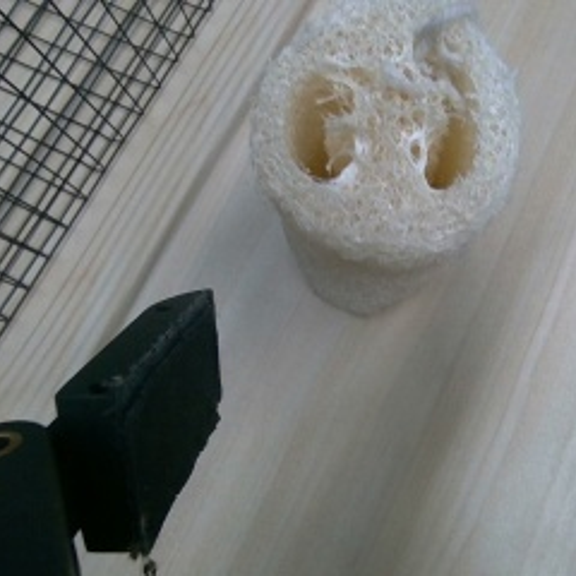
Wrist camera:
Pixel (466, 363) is 0.0 centimetres above the table.
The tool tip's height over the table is 7.0 centimetres.
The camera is 18.3 centimetres above the table.
